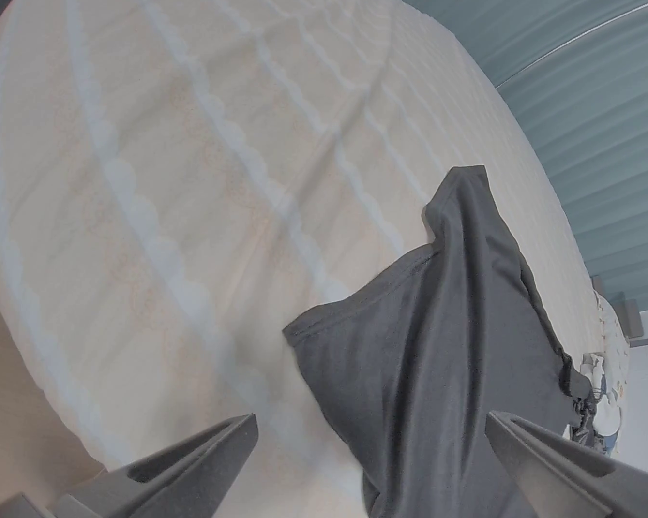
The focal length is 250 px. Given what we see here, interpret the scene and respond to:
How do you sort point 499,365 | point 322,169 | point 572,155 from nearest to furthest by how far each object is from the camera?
point 322,169
point 499,365
point 572,155

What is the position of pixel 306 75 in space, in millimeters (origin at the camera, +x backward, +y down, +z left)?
(-213, -171, 22)

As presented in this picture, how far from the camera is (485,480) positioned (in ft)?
0.50

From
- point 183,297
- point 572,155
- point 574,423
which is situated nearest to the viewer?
point 183,297

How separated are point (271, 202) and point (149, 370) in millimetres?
112

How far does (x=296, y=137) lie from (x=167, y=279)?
5.17 inches

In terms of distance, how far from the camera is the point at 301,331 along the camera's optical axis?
0.13m

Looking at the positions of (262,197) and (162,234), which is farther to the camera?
(262,197)

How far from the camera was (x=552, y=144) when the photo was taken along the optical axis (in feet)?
3.19

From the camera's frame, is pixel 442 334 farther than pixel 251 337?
Yes

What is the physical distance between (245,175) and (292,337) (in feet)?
0.33

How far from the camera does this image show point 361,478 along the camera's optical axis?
0.385ft

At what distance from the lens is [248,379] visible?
0.12 meters

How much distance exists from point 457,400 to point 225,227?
21.5 centimetres

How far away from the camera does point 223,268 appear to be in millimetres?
132

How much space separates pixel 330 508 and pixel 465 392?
0.15 m

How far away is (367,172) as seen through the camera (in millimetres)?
208

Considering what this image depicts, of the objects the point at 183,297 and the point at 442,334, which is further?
the point at 442,334

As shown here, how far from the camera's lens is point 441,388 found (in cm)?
16.5

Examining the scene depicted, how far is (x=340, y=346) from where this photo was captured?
14.1 centimetres

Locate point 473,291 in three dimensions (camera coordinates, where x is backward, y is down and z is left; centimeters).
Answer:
(-22.0, 2.9, -14.8)

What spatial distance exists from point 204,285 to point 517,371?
0.34 metres

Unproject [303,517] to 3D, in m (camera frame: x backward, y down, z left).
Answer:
(-0.096, 0.140, 0.019)
